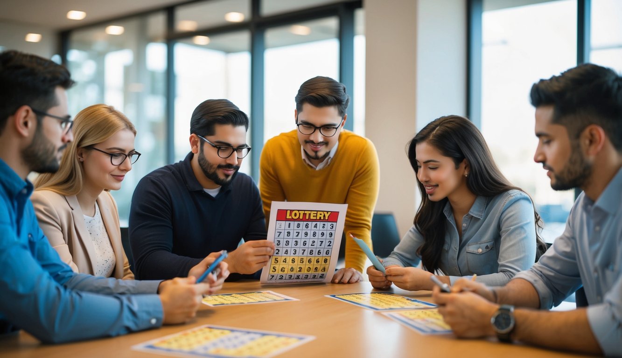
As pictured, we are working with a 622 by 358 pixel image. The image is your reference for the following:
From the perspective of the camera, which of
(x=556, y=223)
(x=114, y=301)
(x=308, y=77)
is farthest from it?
(x=308, y=77)

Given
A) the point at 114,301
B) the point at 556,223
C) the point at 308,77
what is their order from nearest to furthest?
the point at 114,301 < the point at 556,223 < the point at 308,77

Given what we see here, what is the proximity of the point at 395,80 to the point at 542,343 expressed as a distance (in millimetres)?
3261

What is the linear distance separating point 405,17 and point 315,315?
3.19 m

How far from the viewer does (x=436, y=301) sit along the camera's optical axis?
58.8 inches

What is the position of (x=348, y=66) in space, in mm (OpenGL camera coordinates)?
(342, 1027, -5059)

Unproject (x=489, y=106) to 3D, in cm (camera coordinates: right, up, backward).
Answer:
(148, 61, -458)

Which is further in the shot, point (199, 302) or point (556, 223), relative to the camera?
point (556, 223)

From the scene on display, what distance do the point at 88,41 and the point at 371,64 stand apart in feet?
14.5

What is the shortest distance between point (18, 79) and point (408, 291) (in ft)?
4.84

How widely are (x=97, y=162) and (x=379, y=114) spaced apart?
272cm

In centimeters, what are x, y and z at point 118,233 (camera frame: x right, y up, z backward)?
(-83, -24, -239)

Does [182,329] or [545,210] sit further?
[545,210]

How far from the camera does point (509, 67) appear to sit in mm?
4465

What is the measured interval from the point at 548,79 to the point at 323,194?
1.36m

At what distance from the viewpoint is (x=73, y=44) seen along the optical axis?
738 centimetres

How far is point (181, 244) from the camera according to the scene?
233cm

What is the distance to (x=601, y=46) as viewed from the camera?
397cm

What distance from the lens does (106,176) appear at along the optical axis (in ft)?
7.20

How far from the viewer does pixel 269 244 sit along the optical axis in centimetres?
204

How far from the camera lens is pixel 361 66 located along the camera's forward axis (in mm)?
5012

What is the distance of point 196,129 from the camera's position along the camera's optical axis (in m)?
2.38

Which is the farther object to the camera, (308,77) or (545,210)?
(308,77)
